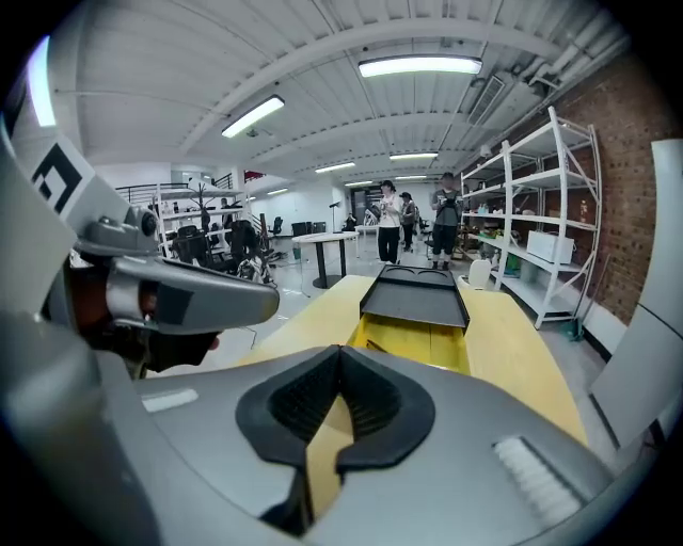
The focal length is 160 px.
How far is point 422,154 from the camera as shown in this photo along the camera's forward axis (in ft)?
24.419

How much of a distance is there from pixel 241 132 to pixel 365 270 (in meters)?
8.327

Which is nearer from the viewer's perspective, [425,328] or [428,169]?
[425,328]

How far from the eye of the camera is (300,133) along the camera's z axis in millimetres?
6449

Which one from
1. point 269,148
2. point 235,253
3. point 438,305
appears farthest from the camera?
point 269,148

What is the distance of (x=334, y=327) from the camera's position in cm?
81.6

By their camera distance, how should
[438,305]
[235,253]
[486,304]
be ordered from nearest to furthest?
[438,305]
[486,304]
[235,253]

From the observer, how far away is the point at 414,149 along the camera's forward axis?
332.23 inches

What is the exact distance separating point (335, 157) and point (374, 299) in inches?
469.75

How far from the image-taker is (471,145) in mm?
6536

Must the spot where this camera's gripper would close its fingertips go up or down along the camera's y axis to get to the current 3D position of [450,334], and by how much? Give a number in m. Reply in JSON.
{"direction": "down", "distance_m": 0.255}

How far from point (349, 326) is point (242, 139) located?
944.6cm

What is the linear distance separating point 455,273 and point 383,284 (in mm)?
6486

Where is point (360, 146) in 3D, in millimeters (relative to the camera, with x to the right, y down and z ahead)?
(1154, -7289, 8260)

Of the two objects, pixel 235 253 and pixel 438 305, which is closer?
pixel 438 305

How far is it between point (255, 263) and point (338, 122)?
6.985 metres

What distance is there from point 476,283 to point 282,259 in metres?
9.789

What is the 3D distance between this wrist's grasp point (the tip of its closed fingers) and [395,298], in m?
0.736

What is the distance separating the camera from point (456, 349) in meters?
0.540

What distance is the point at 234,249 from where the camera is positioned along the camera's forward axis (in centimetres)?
611.9

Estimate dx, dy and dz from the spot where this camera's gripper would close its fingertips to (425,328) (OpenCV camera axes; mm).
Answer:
(415, 238, 597)

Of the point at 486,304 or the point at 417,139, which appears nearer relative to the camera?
the point at 486,304

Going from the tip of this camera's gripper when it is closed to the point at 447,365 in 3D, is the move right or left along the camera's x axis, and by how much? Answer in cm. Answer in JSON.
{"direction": "right", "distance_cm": 41.9}

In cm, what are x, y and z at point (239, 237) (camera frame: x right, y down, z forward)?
(-419.4, -130.9, 601.1)

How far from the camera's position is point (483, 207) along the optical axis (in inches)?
203.63

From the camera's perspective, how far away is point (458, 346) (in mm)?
532

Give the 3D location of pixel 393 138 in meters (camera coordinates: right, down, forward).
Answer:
(2.865, -7.153, 7.189)
